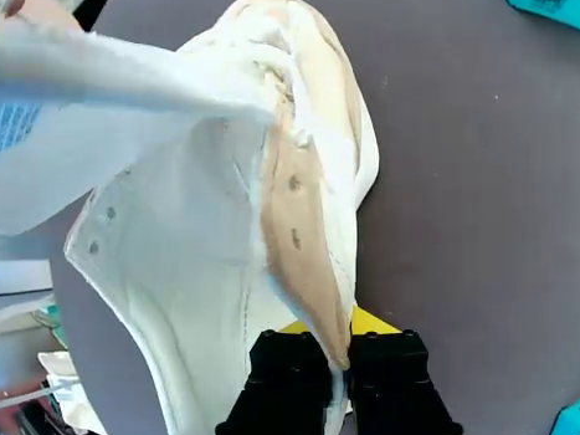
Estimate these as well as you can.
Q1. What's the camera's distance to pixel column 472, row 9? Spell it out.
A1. five inches

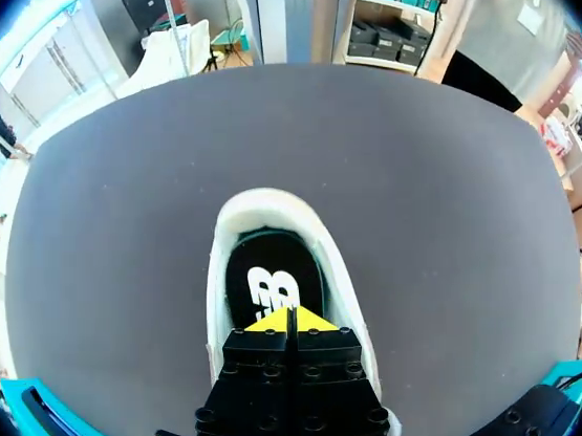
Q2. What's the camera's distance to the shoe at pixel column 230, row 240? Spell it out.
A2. four inches

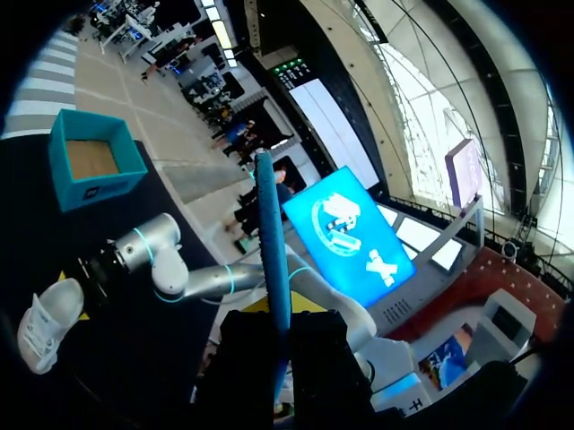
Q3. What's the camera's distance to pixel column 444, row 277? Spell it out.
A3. seventy-two inches

